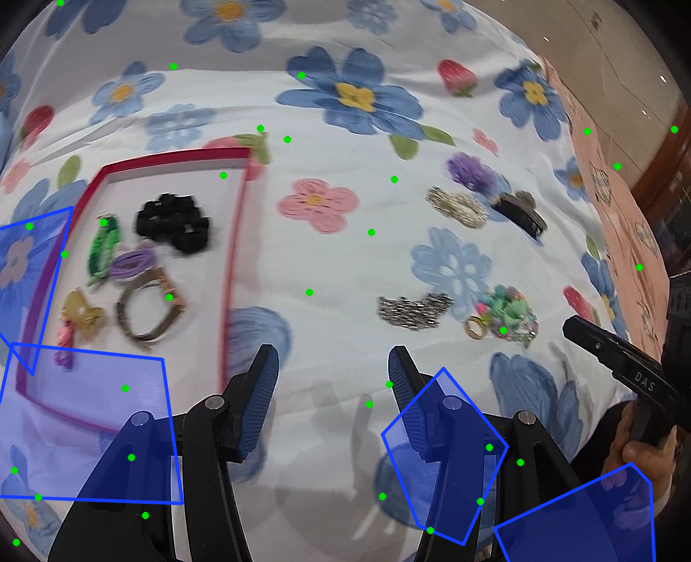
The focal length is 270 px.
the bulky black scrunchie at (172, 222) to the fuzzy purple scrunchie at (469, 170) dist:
0.392 m
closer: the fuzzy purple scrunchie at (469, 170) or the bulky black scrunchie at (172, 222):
the bulky black scrunchie
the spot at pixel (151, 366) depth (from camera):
0.155 m
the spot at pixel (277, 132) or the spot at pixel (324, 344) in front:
the spot at pixel (324, 344)
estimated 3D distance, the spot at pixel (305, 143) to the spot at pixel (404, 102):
0.285 m
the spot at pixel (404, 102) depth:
0.436 m
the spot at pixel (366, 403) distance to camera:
0.162 m
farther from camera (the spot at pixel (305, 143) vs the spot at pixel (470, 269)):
the spot at pixel (305, 143)
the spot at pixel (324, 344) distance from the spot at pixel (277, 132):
0.288 m
